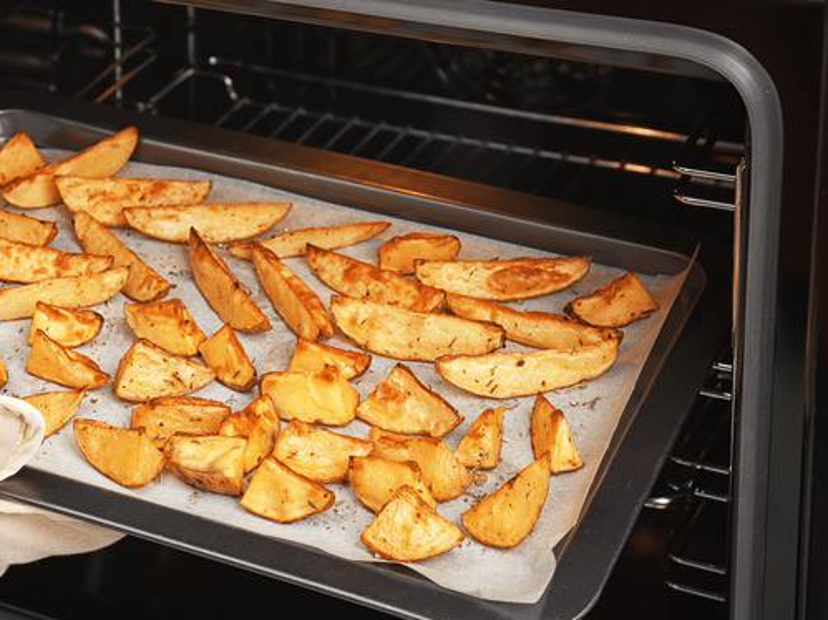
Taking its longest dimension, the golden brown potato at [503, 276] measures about 9 centimeters.
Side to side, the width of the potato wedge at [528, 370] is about 2 centimeters.
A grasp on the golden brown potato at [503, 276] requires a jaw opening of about 2 centimeters.
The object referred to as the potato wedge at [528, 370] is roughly 8 centimeters long.
